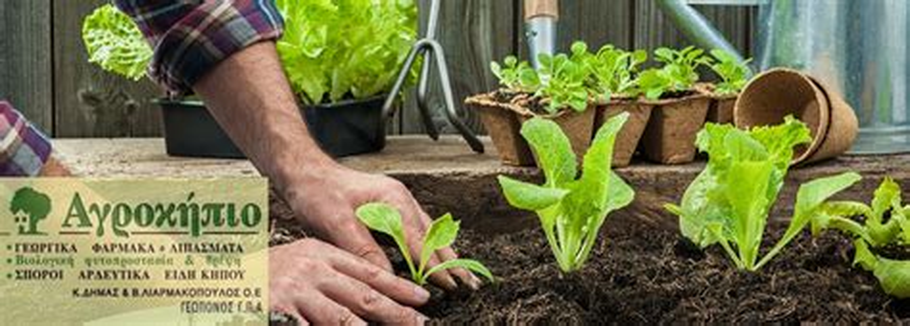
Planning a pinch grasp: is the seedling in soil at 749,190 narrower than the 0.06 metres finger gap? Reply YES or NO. NO
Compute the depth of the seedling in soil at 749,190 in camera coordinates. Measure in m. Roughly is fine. around 2.0 metres
